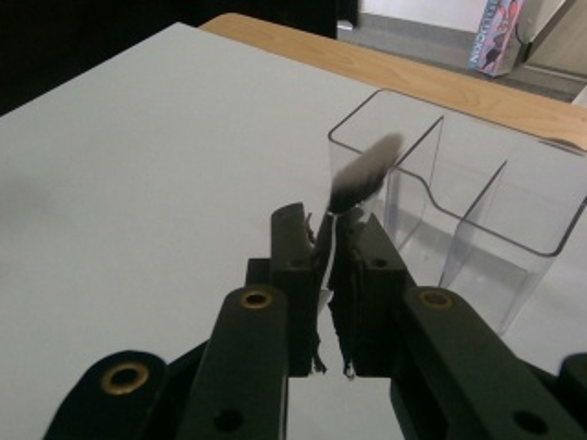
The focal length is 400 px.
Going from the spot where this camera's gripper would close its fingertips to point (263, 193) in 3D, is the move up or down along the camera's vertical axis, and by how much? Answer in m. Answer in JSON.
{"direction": "up", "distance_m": 0.030}

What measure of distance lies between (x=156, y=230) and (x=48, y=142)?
0.212 m

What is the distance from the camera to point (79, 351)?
10.72 inches

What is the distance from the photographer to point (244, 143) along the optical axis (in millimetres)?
398

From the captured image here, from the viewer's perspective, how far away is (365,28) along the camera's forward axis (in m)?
1.899

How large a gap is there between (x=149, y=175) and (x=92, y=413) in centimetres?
35.8

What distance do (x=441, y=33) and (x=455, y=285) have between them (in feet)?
5.738

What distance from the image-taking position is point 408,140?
26.5 cm

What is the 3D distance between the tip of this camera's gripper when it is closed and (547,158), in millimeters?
168

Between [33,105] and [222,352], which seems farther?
[33,105]

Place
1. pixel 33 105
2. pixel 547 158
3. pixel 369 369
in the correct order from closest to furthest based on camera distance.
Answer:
pixel 369 369, pixel 547 158, pixel 33 105

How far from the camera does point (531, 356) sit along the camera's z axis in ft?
0.778

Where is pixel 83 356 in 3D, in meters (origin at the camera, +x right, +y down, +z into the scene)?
(-0.145, 0.094, 0.269)

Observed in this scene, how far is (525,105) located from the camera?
0.419 m

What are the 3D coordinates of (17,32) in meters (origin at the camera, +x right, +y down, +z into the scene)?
(-0.748, -0.510, 1.048)

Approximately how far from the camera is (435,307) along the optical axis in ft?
0.234

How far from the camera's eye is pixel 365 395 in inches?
9.19

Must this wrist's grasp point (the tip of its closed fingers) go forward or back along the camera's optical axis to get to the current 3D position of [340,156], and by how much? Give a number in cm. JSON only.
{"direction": "forward", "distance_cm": 11.7}

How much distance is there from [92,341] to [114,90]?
343 mm

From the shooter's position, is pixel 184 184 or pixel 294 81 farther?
pixel 294 81

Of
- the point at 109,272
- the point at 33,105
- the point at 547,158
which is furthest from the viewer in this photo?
the point at 33,105

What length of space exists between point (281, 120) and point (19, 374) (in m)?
0.312

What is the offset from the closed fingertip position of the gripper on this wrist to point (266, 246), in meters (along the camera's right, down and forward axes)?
(-0.026, 0.014, 0.199)

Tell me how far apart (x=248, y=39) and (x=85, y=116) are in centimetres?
26.3

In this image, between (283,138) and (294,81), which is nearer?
(283,138)

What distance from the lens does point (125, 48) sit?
4.196 ft

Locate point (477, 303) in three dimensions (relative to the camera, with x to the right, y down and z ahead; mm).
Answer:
(107, 49, 235)
